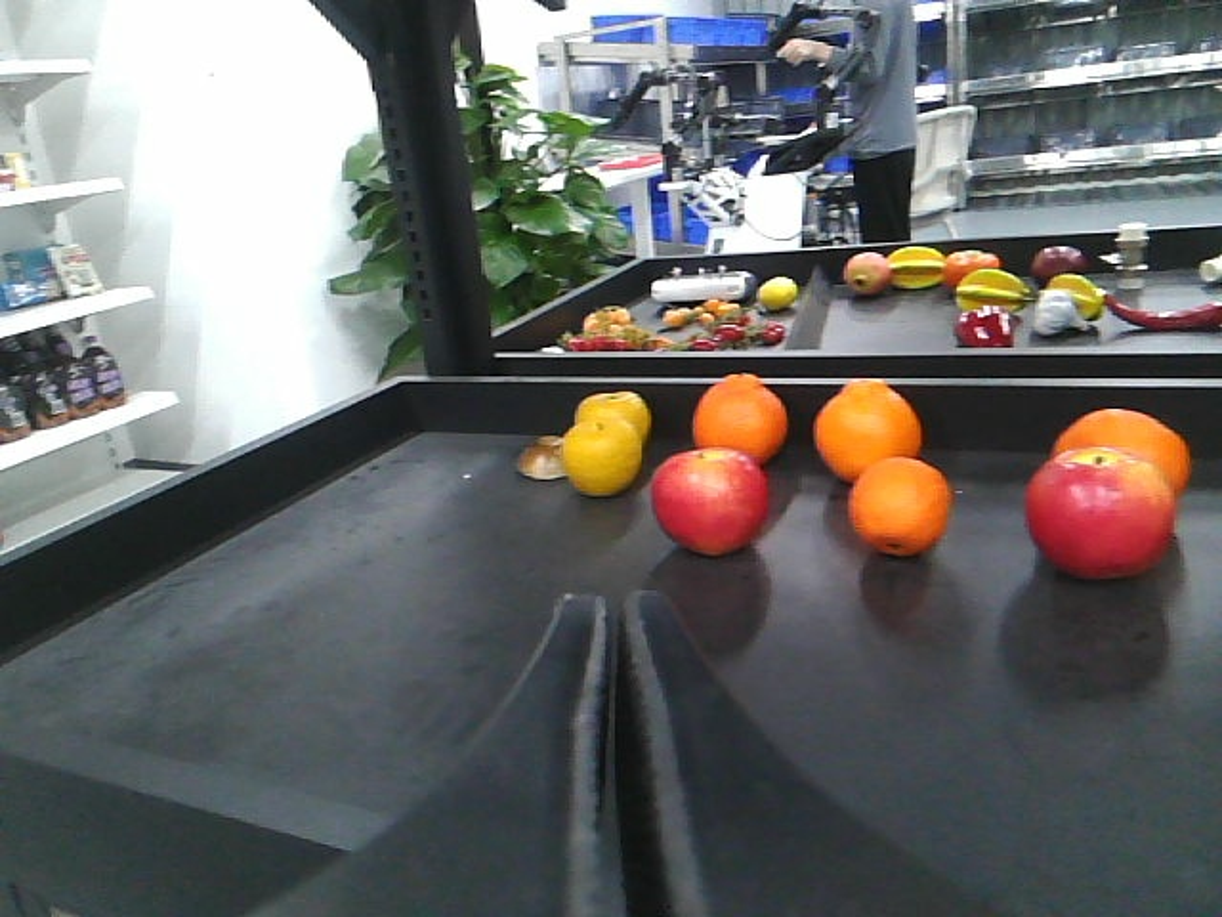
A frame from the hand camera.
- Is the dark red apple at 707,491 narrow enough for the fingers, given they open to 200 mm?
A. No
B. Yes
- B
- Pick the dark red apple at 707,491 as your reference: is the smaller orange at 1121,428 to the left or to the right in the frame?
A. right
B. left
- A
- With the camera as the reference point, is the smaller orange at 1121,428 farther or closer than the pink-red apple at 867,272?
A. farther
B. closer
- B
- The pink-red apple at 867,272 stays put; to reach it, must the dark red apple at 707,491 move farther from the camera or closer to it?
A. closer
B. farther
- B
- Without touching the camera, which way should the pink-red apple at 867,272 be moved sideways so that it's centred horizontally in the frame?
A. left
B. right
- A
